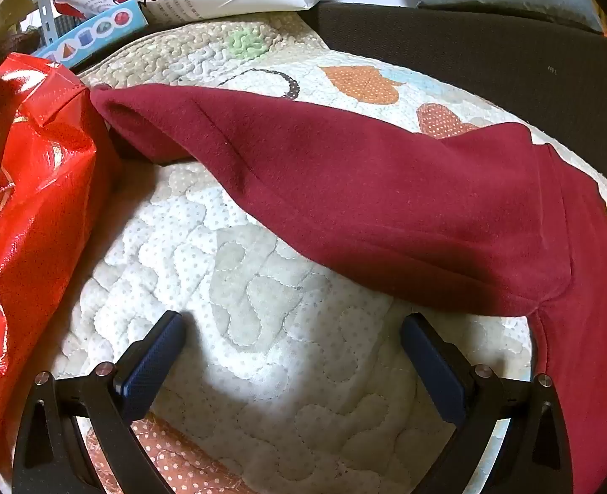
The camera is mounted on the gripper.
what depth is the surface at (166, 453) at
Around 7 cm.

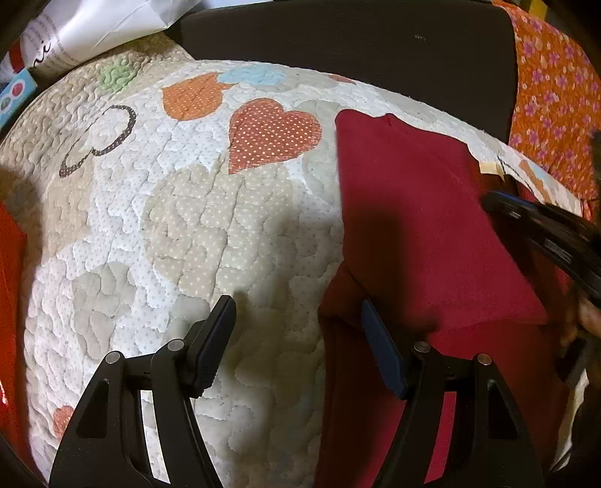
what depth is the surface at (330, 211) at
Around 16 cm.

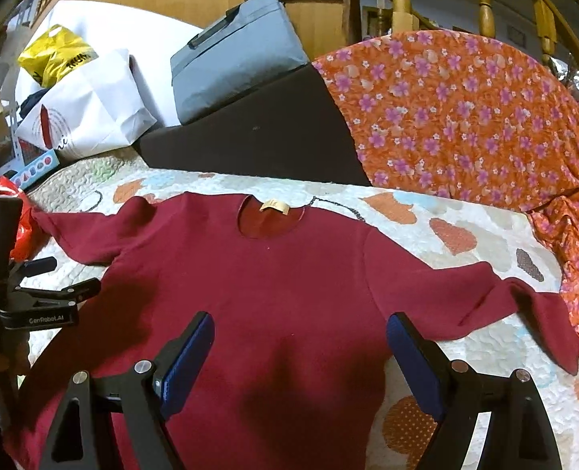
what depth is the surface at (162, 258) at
Around 30 cm.

